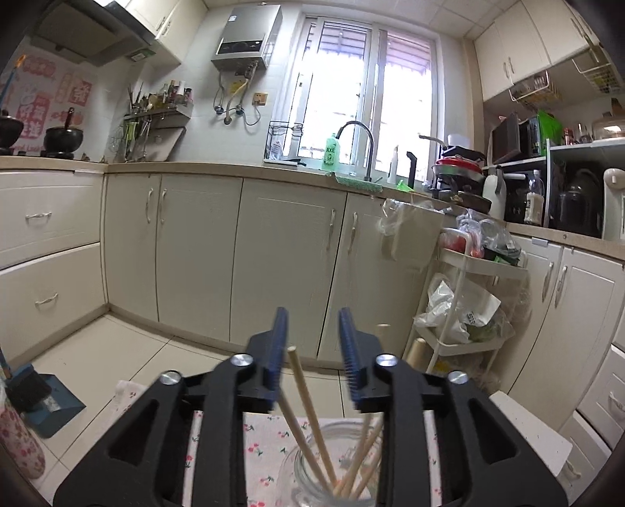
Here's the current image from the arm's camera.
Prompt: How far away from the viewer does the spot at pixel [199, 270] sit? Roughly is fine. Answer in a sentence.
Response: The range from the camera to the spot at pixel [199, 270] is 885mm.

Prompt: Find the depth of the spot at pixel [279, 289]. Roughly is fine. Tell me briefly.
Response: The scene depth at the spot at pixel [279, 289] is 888mm.

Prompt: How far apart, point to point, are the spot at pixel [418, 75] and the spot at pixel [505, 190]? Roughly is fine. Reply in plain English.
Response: Straight-line distance, the spot at pixel [418, 75] to the spot at pixel [505, 190]: 1121mm.

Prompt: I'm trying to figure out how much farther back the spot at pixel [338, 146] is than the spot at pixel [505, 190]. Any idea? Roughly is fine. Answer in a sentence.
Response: Along the depth axis, the spot at pixel [338, 146] lies beyond the spot at pixel [505, 190] by 403mm.

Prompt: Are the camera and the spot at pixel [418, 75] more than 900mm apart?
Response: yep

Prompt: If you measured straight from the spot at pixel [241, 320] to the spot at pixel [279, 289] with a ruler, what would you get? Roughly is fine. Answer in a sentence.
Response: The distance of the spot at pixel [241, 320] from the spot at pixel [279, 289] is about 216mm.

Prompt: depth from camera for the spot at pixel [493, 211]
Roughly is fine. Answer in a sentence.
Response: Along the camera's viewing axis, the spot at pixel [493, 211] is 913mm out.

